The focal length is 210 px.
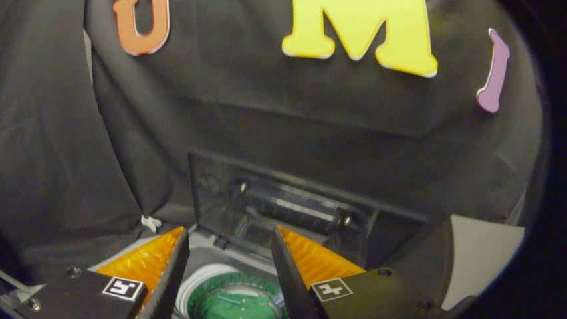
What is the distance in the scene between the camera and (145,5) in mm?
398

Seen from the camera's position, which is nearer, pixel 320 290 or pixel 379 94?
pixel 320 290

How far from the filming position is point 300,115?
1.754 ft

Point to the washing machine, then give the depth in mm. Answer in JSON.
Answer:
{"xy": [229, 250], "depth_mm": 360}

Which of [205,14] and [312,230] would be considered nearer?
[312,230]

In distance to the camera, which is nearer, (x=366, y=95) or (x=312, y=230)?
(x=312, y=230)

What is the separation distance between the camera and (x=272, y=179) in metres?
0.257

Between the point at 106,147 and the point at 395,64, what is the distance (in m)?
1.105

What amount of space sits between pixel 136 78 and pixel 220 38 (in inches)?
15.34

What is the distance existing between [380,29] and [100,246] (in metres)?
1.568

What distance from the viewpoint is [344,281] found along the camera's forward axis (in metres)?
0.072

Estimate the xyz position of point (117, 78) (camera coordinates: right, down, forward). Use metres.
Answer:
(-0.605, -0.349, 0.565)

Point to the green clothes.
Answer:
(239, 314)

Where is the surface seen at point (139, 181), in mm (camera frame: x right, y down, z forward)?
(-710, 138, 892)

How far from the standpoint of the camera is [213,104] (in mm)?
579

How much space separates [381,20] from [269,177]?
17.57 inches

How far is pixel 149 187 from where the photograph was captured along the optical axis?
92.0 centimetres

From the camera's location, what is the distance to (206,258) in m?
0.361

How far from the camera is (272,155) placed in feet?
2.073
